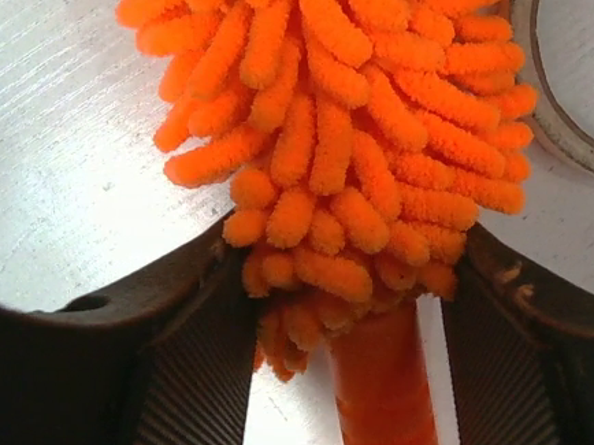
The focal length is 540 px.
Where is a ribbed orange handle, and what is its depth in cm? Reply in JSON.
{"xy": [378, 362], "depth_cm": 12.8}
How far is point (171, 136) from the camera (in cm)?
12.5
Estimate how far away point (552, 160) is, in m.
0.16
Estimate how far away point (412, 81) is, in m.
0.12
